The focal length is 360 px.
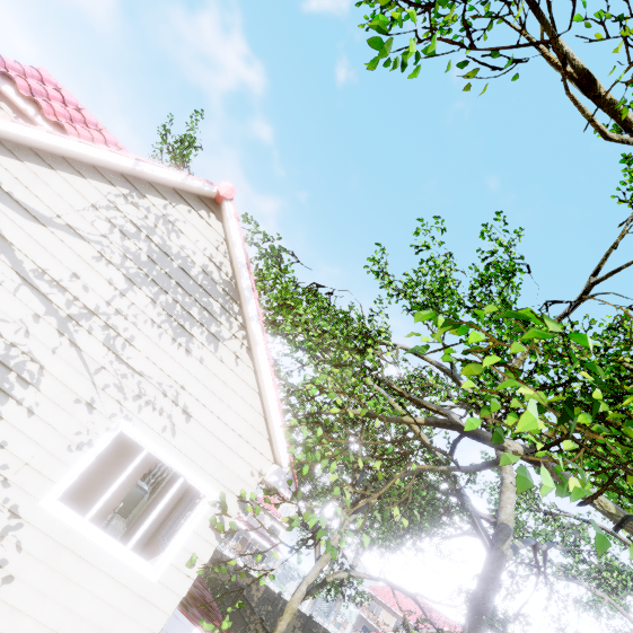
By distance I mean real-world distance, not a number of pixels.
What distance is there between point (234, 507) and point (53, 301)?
170 inches

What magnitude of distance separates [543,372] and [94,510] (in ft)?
36.5

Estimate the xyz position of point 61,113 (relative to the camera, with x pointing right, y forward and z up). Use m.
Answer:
(-4.57, 6.30, 3.64)

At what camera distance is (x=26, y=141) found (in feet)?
17.7

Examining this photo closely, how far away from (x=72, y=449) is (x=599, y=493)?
599 cm

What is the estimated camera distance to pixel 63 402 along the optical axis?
17.0 feet

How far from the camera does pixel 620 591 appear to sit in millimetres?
31144

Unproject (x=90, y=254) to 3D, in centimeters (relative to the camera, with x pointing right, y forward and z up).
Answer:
(-360, 568, 99)

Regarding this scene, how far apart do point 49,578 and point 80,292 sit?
3.89 metres

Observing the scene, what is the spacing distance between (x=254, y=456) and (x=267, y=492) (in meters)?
0.63

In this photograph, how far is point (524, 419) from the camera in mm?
1564

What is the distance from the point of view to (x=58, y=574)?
485 cm

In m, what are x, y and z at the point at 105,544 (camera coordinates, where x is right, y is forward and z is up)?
(-2.99, 5.14, -3.22)

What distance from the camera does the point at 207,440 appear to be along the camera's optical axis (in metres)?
6.05

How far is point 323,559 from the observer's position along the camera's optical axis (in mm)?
14063

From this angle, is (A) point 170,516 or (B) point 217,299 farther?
(A) point 170,516

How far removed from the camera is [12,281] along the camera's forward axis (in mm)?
5138

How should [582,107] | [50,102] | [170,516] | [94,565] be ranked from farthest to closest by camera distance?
[170,516]
[50,102]
[582,107]
[94,565]

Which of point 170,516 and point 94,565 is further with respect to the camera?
point 170,516

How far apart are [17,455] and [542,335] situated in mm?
6222

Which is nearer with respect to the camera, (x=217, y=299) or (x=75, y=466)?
(x=75, y=466)

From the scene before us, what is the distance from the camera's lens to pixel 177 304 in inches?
244

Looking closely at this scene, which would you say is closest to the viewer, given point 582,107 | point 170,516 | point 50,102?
point 582,107
